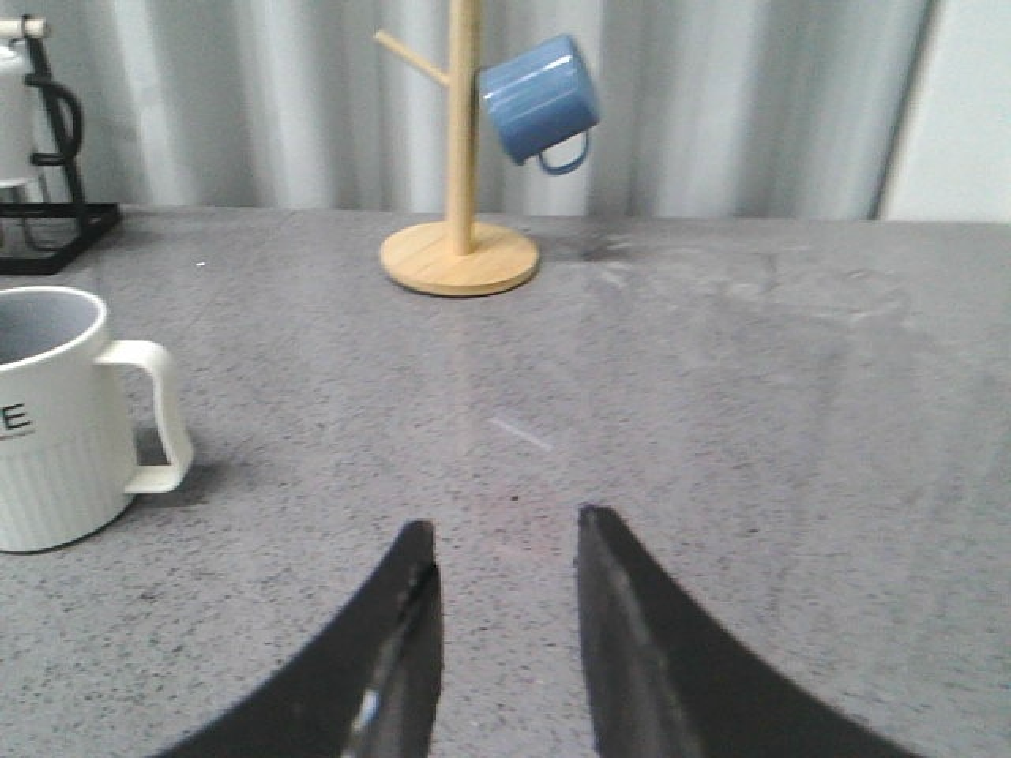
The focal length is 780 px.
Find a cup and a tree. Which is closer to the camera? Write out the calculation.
Cup: at (56, 419), depth ~ 32.3 cm
Tree: at (462, 158), depth ~ 57.6 cm
Compare the depths: 32.3 < 57.6
Closer to the camera: cup
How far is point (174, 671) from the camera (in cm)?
29.6
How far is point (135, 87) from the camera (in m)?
0.699
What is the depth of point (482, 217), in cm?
74.2
